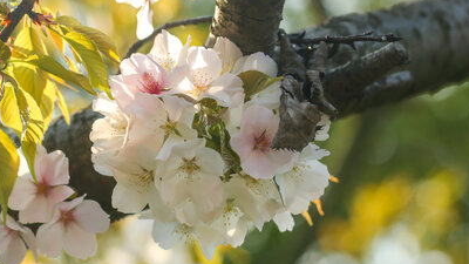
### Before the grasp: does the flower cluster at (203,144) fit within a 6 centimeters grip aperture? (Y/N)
N

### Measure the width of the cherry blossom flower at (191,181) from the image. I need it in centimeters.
3.7 centimeters

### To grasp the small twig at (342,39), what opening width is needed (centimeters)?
0.4 centimeters

